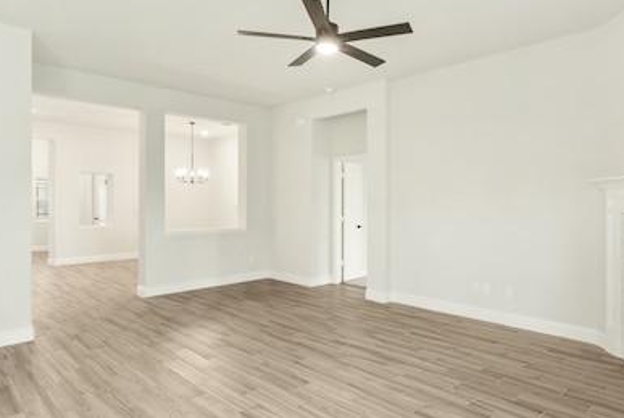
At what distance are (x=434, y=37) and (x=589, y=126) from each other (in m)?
1.84

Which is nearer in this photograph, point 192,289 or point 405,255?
point 405,255

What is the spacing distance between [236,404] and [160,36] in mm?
3650

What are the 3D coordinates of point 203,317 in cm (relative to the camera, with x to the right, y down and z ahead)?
(-130, 134, 526)

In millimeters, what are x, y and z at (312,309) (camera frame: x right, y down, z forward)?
(36, 1341, 5544)

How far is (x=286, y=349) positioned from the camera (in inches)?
159

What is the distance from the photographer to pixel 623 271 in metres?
3.49

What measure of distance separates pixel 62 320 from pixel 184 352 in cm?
216

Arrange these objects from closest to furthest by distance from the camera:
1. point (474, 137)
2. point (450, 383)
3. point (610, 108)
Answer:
point (450, 383) → point (610, 108) → point (474, 137)

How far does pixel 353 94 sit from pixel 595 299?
414 cm

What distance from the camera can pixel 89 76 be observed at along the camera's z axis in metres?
5.86

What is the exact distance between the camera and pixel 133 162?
1095cm

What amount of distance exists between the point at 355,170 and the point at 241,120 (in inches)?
88.3

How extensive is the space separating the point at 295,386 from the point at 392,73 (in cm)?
407

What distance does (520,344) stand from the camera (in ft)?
13.0

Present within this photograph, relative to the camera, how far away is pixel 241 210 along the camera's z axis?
765 cm

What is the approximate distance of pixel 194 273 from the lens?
272 inches

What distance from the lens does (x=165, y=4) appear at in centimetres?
369

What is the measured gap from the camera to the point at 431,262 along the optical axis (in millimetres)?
5342

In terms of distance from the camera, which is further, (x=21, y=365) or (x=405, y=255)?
(x=405, y=255)

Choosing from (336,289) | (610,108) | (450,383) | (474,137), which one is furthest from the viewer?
(336,289)

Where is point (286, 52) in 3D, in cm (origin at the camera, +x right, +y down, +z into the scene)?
(-27, -180, 471)
